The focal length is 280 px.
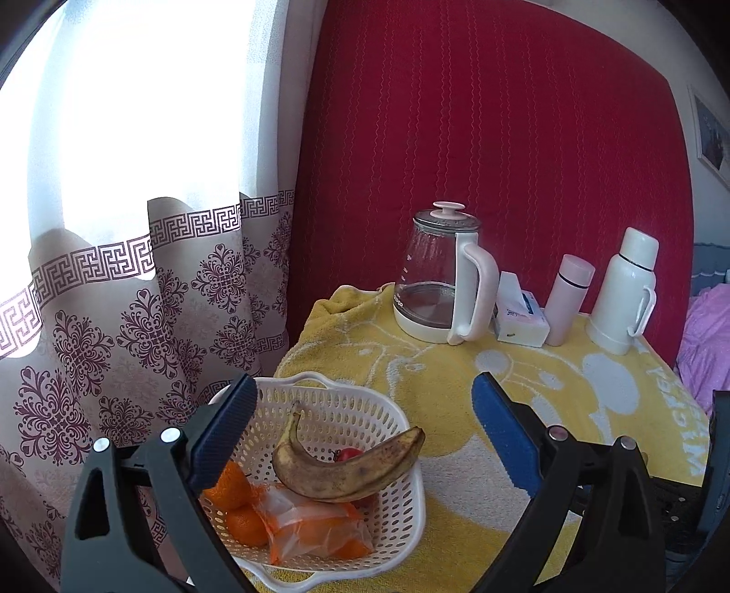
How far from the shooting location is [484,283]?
0.321 m

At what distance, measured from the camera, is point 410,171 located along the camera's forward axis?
2.569ft

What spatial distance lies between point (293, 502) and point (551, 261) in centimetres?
92.8

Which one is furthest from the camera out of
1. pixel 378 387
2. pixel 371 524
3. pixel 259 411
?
pixel 378 387

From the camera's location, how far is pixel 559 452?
56mm

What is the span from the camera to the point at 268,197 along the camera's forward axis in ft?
2.118

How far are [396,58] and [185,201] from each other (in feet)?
2.695

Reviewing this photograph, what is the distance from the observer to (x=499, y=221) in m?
0.762

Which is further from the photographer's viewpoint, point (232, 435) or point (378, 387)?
point (378, 387)

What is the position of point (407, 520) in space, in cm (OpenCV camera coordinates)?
(3.1, 15.0, 14.5)

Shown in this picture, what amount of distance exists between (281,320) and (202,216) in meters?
0.419

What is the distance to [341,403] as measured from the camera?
0.239m

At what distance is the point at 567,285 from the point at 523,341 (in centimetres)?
12.3

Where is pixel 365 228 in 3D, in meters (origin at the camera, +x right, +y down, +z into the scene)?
(0.010, -0.219, 0.859)

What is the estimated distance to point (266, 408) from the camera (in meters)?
0.238

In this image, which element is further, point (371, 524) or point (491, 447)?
point (491, 447)

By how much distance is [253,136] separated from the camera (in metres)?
0.542

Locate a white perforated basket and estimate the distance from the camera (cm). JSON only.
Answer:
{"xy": [397, 516], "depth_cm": 15.6}

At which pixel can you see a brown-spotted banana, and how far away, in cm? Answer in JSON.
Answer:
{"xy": [351, 470], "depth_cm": 16.1}

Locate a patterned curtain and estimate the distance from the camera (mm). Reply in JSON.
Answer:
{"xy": [137, 319], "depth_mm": 296}
